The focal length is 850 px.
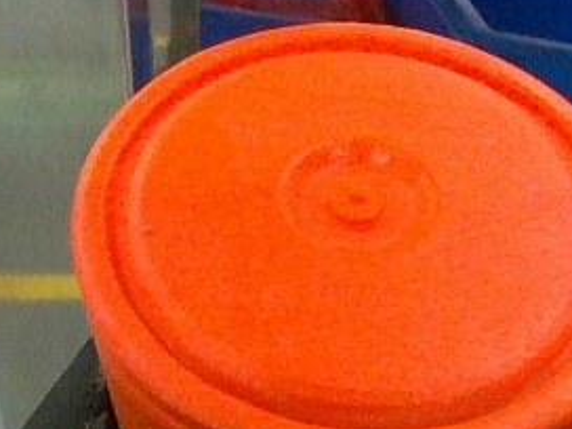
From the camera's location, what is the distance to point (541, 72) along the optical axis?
2.897 feet

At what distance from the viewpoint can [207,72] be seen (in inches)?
2.96

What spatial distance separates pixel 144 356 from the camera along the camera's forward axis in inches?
2.41

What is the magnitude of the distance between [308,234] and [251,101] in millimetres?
14

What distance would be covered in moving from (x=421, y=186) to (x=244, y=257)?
0.051 feet

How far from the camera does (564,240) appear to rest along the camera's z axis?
0.221ft

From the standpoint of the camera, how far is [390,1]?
1.11 metres

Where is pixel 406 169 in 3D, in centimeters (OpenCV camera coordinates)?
(1.0, -0.4, 7.0)

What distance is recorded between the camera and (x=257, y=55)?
0.251 feet

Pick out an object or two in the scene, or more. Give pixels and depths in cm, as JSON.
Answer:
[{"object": "capacitor", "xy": [362, 280], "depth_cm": 6.4}]

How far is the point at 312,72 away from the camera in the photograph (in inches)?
2.95

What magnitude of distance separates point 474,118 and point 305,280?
0.02 meters

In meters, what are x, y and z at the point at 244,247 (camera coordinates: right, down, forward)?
(-0.003, 0.002, 0.065)

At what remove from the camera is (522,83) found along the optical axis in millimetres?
75
